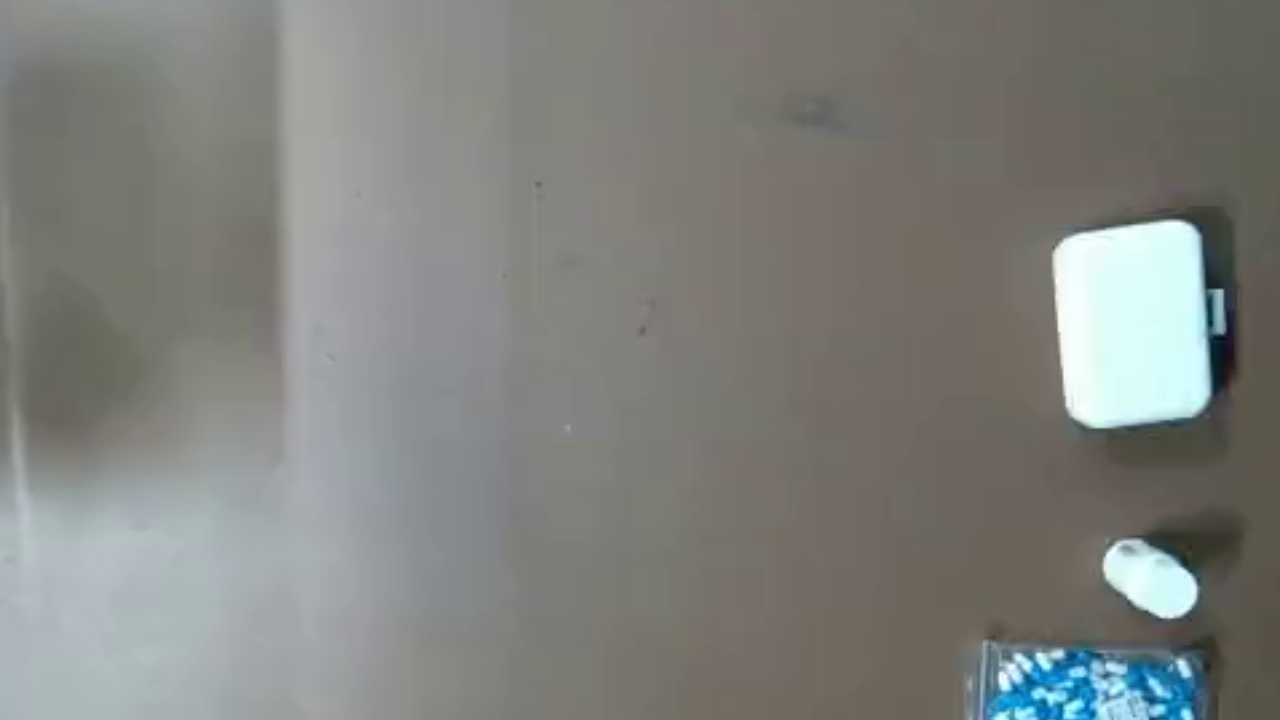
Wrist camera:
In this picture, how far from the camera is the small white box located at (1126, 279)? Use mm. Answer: 558 mm
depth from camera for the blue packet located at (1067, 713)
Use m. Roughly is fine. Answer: 0.62 m
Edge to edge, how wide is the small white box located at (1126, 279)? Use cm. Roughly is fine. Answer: 8 cm
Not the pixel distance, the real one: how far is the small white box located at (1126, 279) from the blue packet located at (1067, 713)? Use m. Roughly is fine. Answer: 0.26 m
